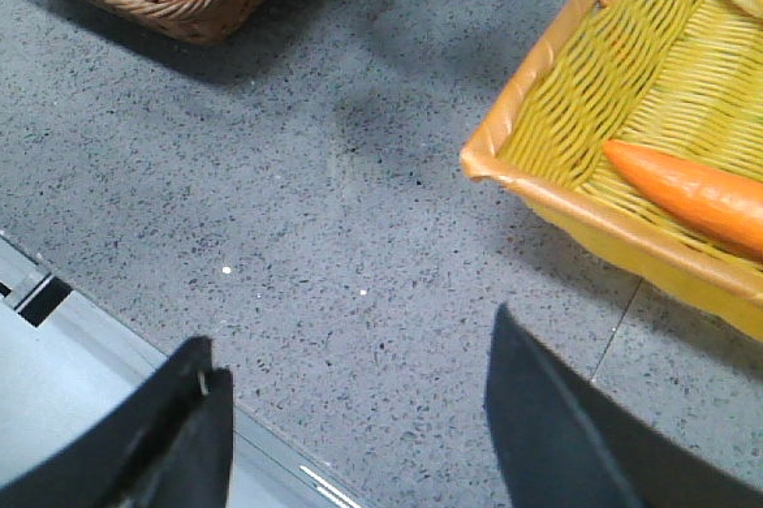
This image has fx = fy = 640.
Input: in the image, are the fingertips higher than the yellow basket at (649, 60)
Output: No.
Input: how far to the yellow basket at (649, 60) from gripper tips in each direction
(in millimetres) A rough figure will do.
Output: Right by 164 mm, up by 19 mm, forward by 265 mm.
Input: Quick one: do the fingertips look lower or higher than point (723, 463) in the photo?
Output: Higher.
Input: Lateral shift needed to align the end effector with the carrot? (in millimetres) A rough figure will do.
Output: Right by 158 mm.
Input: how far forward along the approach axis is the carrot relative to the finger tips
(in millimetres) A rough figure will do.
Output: 164 mm.
